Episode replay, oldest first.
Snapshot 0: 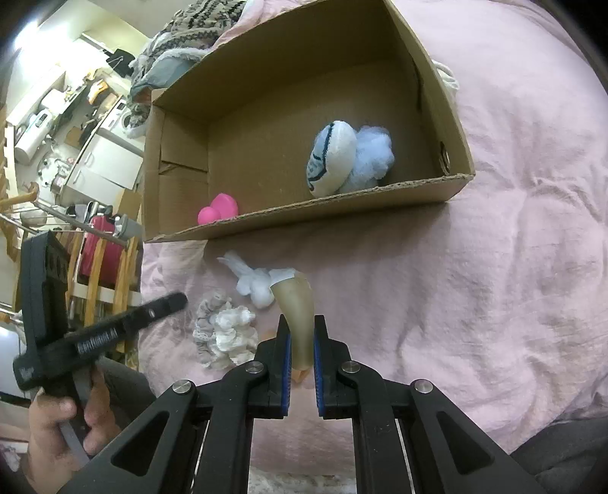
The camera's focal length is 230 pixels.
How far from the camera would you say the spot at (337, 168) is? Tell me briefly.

About 5.6 inches.

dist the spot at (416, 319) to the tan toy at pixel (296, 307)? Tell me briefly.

~3.4 inches

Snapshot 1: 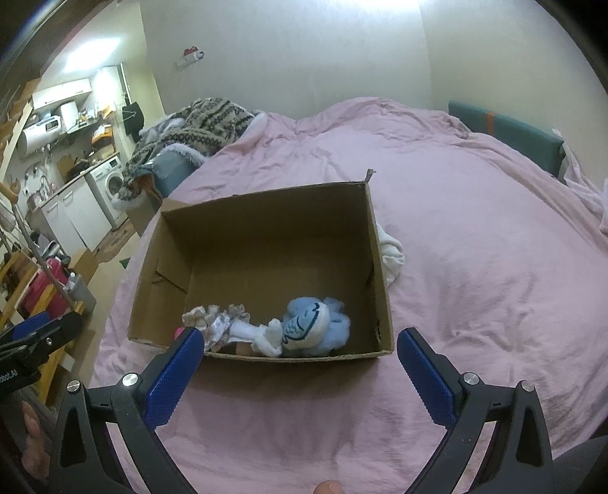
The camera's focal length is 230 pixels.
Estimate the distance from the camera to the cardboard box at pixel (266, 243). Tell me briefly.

Looks like 14.0 inches.

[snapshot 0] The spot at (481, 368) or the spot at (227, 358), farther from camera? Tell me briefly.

Looks like the spot at (227, 358).

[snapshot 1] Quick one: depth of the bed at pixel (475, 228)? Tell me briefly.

Looks like 14.4 inches.

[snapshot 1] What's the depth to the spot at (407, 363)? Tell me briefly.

Maybe 3.6 inches.

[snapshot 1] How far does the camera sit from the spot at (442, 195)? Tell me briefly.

It's roughly 18.7 inches from the lens.

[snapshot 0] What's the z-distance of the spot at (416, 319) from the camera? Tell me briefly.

Its depth is about 5.7 inches.

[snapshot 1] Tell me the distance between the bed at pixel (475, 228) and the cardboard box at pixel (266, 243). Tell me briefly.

Approximately 15.7 inches.

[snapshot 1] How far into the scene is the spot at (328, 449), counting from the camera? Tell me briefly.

Roughly 6.6 inches.

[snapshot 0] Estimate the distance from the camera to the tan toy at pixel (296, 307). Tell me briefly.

4.6 inches from the camera.

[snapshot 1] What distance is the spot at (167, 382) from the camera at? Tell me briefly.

2.7 inches, roughly.

